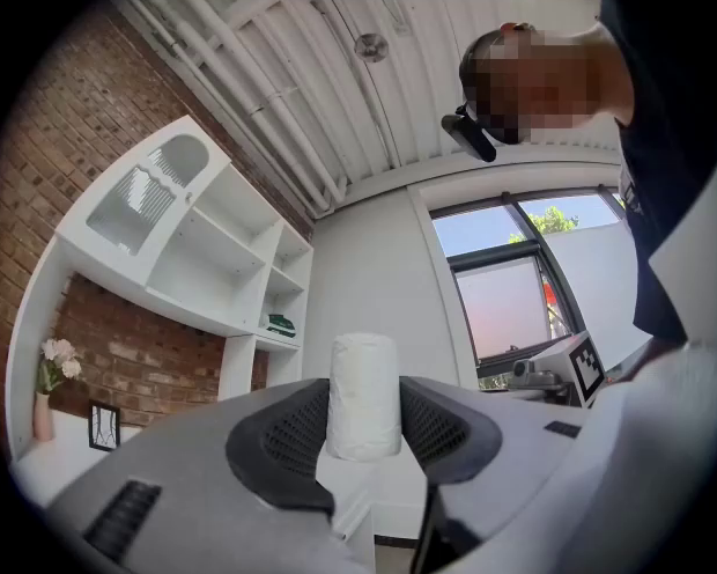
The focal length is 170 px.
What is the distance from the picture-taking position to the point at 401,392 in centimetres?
9.9

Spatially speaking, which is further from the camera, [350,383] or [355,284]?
[355,284]

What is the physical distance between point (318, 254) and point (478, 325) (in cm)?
152.7

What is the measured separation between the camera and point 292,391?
8.1cm

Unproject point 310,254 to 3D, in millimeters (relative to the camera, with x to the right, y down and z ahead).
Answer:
(-329, -226, 1165)

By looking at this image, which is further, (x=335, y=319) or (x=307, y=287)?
(x=335, y=319)

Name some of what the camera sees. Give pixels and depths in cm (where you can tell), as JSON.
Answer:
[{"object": "small white roll", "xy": [364, 391], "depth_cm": 9.1}, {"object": "brick wall", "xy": [61, 168]}]

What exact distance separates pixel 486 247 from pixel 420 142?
1.22 m

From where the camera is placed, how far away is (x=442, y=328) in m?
0.93

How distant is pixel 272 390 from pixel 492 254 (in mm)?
1670

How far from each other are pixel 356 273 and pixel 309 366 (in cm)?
77.5

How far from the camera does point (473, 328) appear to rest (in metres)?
1.16

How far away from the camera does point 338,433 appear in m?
0.08

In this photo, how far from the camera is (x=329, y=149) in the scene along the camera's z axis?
1.47m

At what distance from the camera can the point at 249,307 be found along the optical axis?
689mm

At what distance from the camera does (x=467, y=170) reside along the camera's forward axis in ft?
4.62

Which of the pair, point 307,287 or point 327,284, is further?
point 327,284

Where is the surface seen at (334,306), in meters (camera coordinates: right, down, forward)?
(-0.179, 0.144, 1.303)
